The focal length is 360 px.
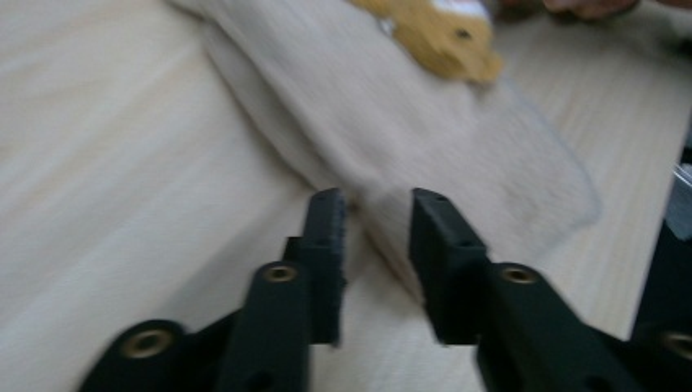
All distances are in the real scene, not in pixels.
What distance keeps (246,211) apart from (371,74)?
75 mm

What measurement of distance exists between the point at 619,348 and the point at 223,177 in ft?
0.416

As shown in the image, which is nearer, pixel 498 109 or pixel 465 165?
pixel 465 165

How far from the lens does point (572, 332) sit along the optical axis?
2.18 inches

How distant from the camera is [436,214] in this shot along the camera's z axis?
3.45 inches

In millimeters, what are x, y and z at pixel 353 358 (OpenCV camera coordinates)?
(3, 58, 126)

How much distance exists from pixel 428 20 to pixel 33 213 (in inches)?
6.69

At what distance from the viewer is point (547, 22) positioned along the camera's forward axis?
213 mm

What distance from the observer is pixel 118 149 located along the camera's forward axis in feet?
0.435

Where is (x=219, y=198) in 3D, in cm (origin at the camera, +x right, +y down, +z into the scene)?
(-4.8, 0.1, 13.4)

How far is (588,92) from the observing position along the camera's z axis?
0.199 m

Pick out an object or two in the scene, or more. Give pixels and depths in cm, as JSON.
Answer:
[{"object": "cream glove", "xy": [425, 132], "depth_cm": 14.5}]

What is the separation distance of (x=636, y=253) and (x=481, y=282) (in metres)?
0.147

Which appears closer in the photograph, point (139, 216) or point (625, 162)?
point (139, 216)

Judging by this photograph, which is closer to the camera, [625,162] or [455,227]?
[455,227]

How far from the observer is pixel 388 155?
13.1 centimetres

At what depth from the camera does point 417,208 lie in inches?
3.82

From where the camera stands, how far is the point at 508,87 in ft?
0.572
